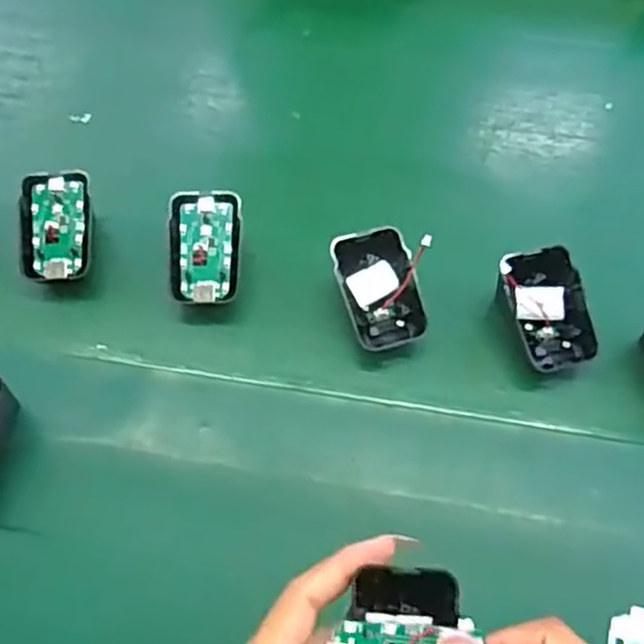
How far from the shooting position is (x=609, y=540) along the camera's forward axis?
0.384m

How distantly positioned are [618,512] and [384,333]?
0.514 feet

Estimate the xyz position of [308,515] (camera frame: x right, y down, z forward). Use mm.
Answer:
(-8, 103, 390)

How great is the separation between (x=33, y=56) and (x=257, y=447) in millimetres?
374

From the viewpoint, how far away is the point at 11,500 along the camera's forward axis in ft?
1.277

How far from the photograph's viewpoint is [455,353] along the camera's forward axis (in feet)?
1.461

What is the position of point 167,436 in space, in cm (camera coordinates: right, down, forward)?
(-8.6, 6.3, 40.3)

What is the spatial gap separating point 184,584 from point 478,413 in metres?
0.185

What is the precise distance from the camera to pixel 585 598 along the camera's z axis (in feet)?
1.212

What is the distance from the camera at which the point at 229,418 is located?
0.409 metres

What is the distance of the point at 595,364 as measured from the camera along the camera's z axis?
0.447 metres

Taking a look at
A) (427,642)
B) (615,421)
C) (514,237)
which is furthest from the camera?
(514,237)

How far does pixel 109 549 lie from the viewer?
1.271ft

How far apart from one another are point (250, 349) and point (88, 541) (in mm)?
141

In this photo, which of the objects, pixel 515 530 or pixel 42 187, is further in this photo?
pixel 42 187

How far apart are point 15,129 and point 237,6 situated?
22.0cm

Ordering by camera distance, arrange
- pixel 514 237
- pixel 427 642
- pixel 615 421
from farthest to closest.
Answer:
pixel 514 237
pixel 615 421
pixel 427 642

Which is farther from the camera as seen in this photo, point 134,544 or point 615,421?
point 615,421

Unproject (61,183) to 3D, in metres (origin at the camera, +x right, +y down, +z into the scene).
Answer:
(-0.165, -0.087, 0.454)

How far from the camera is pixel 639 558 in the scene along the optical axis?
1.247ft

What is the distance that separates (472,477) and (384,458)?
4.8 centimetres

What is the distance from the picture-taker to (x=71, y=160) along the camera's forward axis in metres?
0.512
